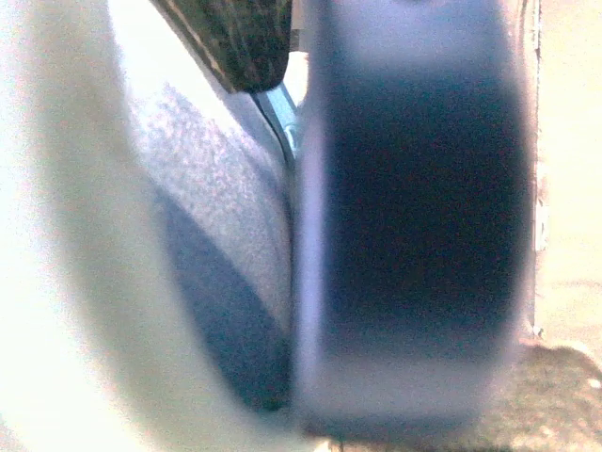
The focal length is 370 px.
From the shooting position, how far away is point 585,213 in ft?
1.012

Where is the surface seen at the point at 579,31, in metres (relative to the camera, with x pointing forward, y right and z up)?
(0.301, 0.230, 0.164)

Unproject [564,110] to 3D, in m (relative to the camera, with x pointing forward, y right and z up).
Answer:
(0.306, 0.221, 0.100)

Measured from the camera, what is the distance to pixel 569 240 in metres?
0.311

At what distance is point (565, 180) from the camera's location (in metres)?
0.309

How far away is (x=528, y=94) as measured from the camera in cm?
30.8

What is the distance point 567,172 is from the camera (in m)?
0.308

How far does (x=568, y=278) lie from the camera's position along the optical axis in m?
0.313

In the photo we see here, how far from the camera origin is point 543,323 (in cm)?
31.7

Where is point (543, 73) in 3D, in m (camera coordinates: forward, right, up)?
(0.306, 0.203, 0.131)

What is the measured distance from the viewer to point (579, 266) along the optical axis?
0.311 meters

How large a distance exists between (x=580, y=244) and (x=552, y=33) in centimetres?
17.9

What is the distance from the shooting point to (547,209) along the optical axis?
0.312 meters
